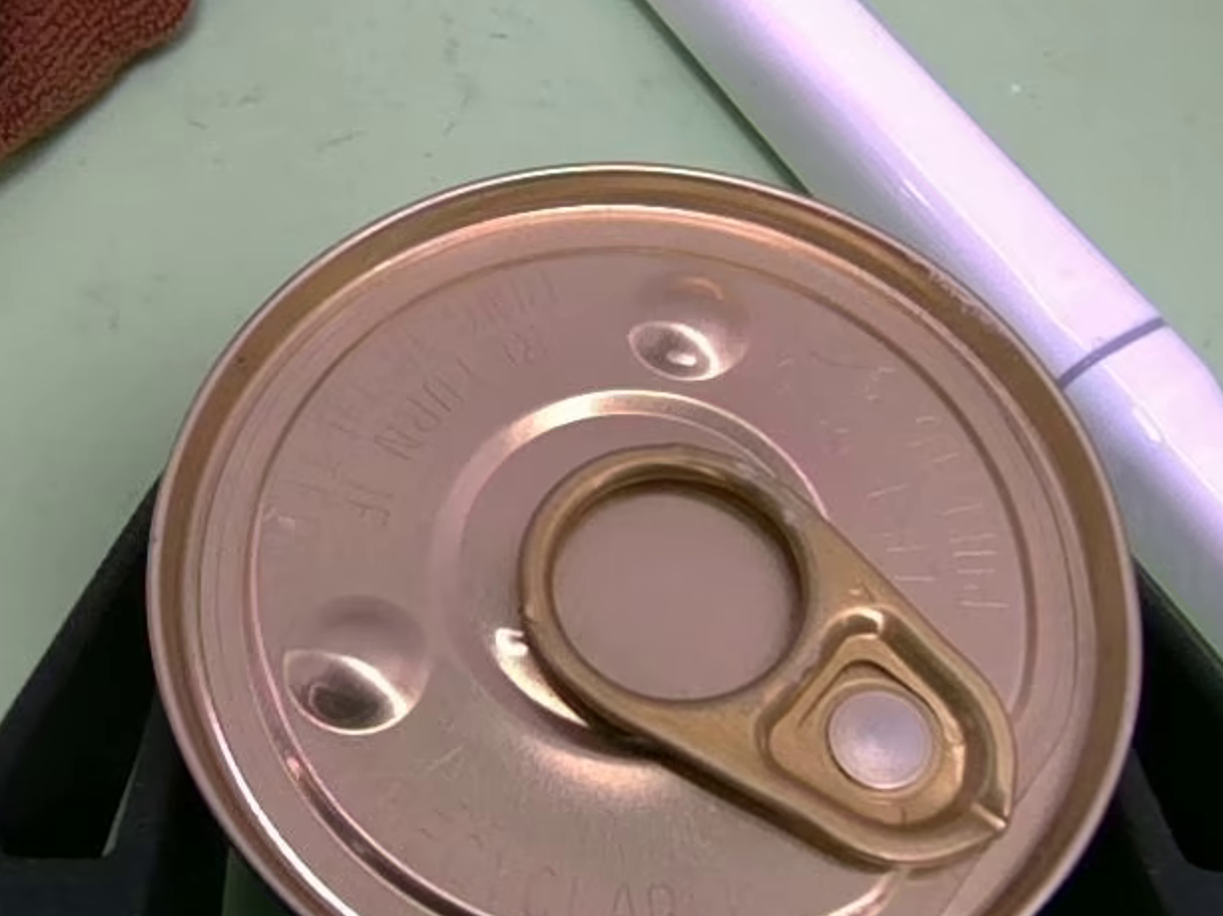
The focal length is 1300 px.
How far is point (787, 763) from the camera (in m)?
0.080
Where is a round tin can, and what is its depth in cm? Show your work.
Pixel: (642, 582)
Edges: (150, 614), (1136, 614)
Size in the image = 1136 − 150 = 986 px
Physical size ≈ 6.6 cm
Depth = focal length × physical size / size in the image = 1300 × 6.6 / 986 = 8.7 cm
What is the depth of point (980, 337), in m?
0.096
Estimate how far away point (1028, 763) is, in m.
0.082
